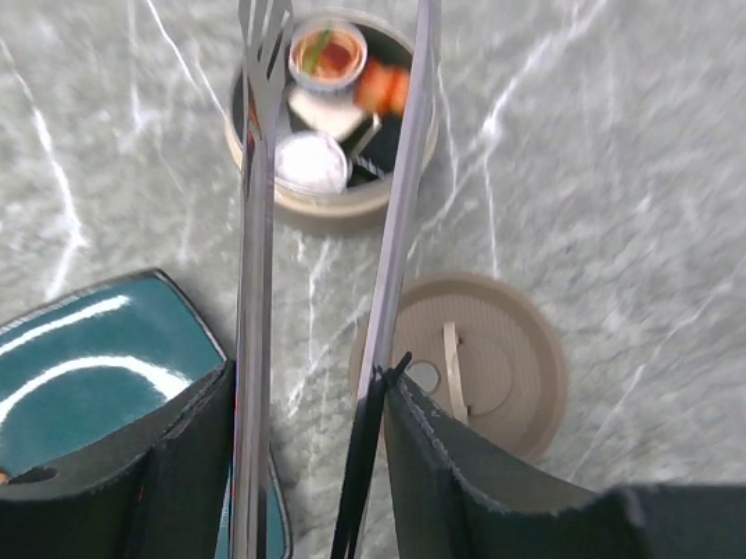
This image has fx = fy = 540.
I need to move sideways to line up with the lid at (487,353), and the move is 8.8 cm right.
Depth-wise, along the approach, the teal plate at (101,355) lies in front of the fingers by 8.4 cm.
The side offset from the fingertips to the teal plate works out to 11.8 cm left.
